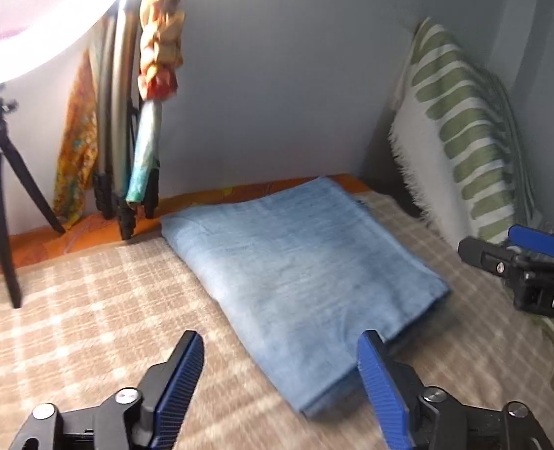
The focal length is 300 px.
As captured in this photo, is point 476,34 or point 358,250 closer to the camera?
point 358,250

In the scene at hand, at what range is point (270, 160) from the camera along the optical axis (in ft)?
1.60

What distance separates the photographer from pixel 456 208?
0.49 m

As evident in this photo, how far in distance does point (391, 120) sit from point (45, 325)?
67.2 centimetres

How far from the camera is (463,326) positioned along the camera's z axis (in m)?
0.32

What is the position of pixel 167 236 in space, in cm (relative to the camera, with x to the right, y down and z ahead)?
(-12.4, 1.1, 33.1)

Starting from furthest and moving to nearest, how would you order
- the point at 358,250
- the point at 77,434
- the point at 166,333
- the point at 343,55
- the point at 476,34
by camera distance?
the point at 476,34 > the point at 343,55 > the point at 358,250 > the point at 166,333 > the point at 77,434

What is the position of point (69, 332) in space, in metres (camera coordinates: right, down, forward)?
(-0.190, 0.092, 0.217)

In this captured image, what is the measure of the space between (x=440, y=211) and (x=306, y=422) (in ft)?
1.47

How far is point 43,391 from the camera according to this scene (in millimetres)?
163

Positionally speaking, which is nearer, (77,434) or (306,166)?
(77,434)

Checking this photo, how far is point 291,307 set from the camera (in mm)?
264

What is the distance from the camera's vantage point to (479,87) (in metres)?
0.46

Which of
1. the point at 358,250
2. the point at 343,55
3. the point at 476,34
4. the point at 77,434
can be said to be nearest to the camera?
the point at 77,434

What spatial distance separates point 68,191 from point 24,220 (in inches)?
2.77

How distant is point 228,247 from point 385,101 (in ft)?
1.49

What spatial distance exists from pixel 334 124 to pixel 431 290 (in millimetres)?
337

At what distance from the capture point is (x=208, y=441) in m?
0.19

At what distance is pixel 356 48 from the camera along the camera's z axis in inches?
17.25

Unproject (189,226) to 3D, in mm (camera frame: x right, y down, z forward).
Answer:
(-96, 1, 326)

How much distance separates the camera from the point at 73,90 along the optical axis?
0.25 metres

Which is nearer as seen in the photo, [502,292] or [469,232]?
[502,292]

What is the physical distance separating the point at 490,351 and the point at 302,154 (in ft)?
1.39
